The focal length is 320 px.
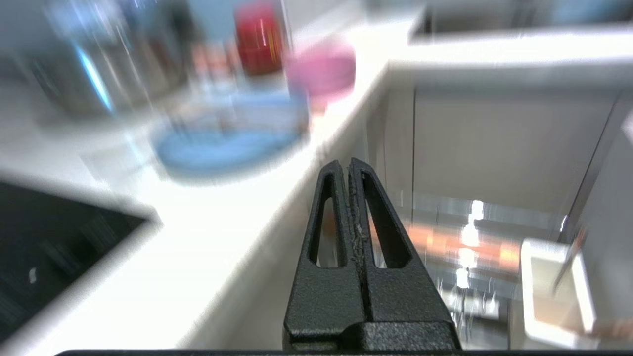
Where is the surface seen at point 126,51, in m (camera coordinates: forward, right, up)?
(0.493, -0.287, 0.202)

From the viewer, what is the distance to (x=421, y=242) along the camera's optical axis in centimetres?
58.7

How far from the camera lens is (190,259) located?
0.260 meters

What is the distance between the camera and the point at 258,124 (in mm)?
417

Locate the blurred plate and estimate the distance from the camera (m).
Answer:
(232, 138), 0.413 m

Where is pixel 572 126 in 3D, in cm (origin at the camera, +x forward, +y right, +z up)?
(56.3, 46.0, 10.1)

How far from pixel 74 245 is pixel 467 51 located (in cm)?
63.0

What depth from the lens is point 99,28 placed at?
1.519 feet

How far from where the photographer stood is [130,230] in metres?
0.293

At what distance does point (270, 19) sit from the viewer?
0.548 metres

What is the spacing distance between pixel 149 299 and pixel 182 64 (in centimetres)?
50.7

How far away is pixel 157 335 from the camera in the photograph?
0.212m

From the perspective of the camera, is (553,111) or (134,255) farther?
(553,111)

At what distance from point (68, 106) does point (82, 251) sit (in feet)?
1.130

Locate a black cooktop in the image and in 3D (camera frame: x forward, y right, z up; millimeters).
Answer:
(49, 247), at (288, -236, -57)

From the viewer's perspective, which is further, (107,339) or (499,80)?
(499,80)

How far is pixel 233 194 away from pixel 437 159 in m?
0.519

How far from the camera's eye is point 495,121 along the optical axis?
60.7 centimetres

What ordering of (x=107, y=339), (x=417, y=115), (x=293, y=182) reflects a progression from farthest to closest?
1. (x=417, y=115)
2. (x=293, y=182)
3. (x=107, y=339)
